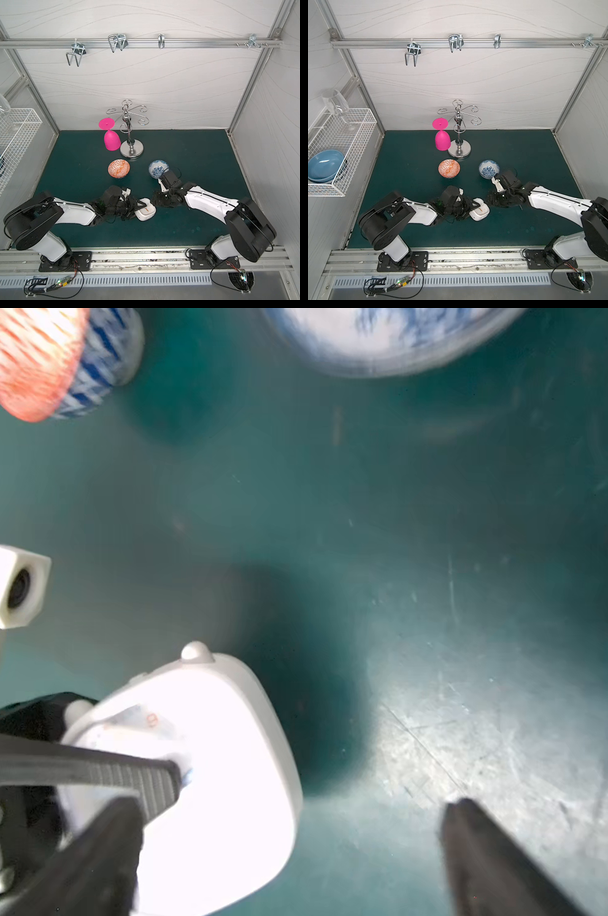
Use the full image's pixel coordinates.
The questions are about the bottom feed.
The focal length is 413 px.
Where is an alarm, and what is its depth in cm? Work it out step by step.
Pixel: (230, 804)
Endpoints: (148, 673), (237, 900)
Size in the image = sqrt((237 - 148)^2 + (900 - 673)^2) = 244 px
True size: about 9.0 cm
Distance = focal length * true size / size in the image = 413 * 9.0 / 244 = 15.2 cm
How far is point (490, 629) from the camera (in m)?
0.165
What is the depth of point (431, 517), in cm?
17.5
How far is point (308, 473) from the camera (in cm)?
20.7
